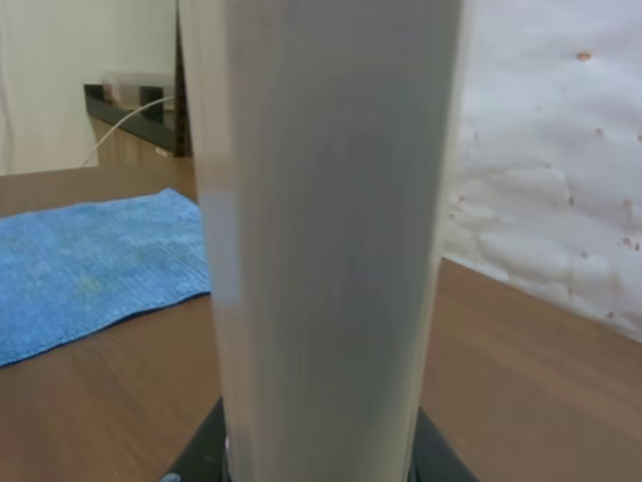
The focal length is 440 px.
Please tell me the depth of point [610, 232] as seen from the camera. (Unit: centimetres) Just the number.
43.4
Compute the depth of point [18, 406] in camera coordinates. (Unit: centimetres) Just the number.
28.3
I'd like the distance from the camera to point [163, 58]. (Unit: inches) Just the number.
62.1
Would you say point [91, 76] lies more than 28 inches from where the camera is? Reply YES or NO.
YES
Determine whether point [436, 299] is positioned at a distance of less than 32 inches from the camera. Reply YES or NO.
YES
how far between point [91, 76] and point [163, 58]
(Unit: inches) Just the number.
10.4
